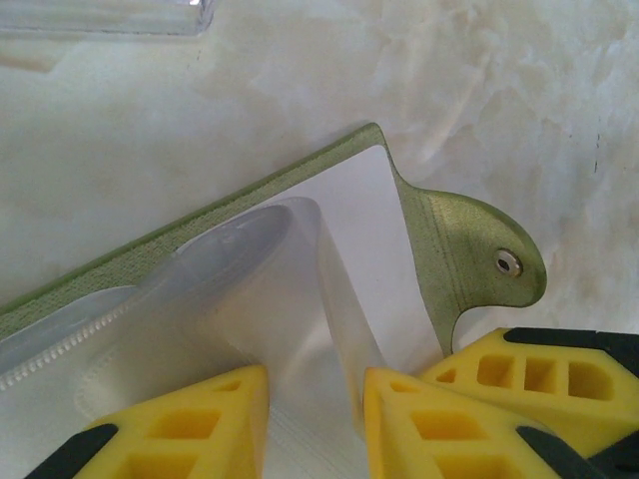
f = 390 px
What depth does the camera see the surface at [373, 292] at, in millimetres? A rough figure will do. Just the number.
125
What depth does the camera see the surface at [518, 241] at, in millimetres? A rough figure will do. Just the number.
116
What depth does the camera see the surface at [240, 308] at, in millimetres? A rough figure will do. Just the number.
101
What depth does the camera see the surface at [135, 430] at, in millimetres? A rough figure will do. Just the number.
62
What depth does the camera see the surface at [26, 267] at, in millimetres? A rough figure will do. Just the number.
76
